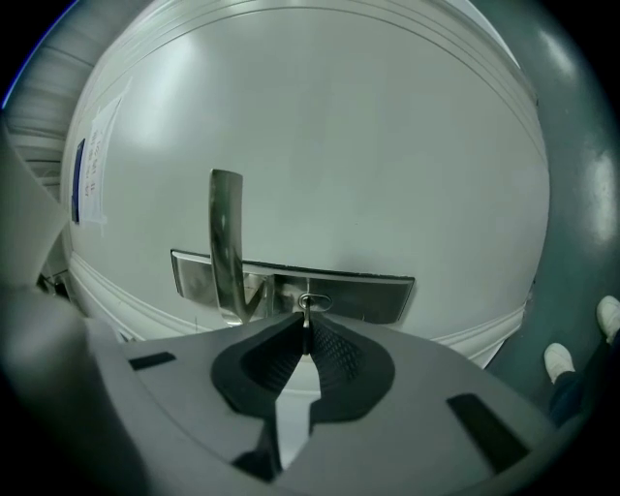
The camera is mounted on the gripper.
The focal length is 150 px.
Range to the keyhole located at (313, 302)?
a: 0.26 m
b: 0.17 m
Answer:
b
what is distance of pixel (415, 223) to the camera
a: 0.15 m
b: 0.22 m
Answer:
a
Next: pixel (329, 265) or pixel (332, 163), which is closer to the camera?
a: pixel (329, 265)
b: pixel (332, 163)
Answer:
b
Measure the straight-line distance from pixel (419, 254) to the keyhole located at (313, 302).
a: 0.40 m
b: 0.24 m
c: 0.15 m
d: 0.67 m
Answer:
c
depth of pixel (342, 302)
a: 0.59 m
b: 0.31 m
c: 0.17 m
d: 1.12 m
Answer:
c
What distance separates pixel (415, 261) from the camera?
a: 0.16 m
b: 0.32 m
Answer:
a
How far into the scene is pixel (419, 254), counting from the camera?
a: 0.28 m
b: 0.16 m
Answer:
b
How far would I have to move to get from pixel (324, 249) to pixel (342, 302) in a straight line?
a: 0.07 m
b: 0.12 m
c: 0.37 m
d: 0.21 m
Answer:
a
